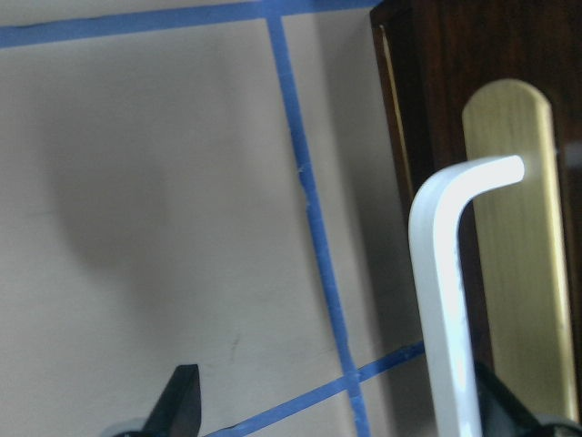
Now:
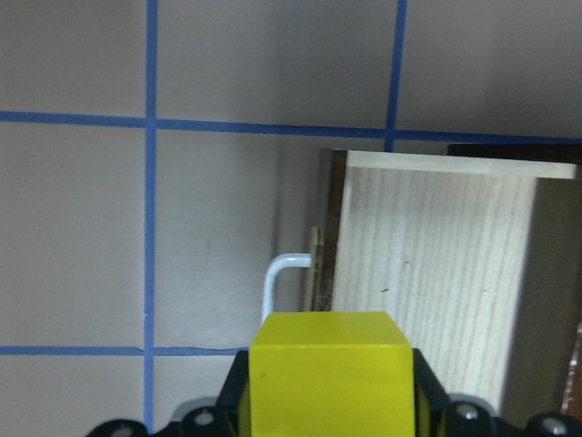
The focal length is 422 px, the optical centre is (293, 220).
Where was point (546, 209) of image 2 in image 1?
out of view
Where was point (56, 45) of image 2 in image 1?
out of view
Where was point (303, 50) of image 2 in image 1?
out of view
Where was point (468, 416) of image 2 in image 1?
on the gripper
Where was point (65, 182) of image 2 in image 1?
out of view
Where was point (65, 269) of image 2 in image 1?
out of view
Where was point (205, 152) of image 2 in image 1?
out of view
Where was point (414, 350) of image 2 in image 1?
on the gripper
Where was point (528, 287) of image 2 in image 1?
out of view
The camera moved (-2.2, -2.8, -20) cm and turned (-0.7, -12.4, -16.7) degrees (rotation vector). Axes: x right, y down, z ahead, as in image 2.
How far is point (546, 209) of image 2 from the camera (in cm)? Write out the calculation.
Match in image 1: out of view, so can't triangulate
Estimated depth ~ 32.7 cm
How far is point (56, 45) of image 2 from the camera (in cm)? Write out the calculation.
Match in image 1: out of view, so can't triangulate
Estimated depth ~ 39.2 cm
